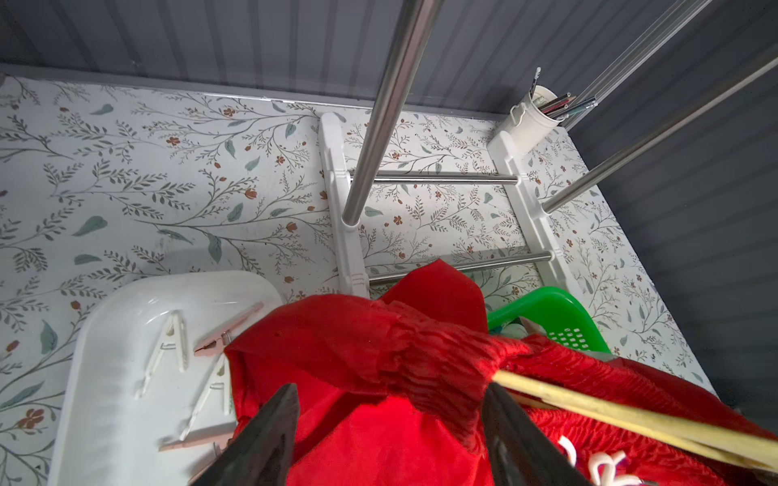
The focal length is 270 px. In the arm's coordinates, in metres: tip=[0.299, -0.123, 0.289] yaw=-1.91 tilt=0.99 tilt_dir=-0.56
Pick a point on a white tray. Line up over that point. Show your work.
White tray: at (84, 357)
Spot straight below the gripper: (316, 397)
Error right in the image ≈ -0.198 m
Error up in the image ≈ 0.028 m
Image right, in the arm's axes = (cos(yaw), sin(yaw)) = (cos(-1.91), sin(-1.91)) = (-0.333, -0.943)
Image up, in the arm's axes = (-sin(yaw), cos(yaw)) = (0.943, -0.333)
Move = error right × image right + error up × image up = -0.198 × (-0.333, -0.943) + 0.028 × (0.943, -0.333) = (0.092, 0.177) m
Target = tip + move = (0.299, -0.123) + (0.092, 0.177) = (0.391, 0.054) m
Length of the move = √(0.092² + 0.177²) = 0.199 m
Lined up before moving (within 0.02 m)? 0.199 ≥ 0.02, so no
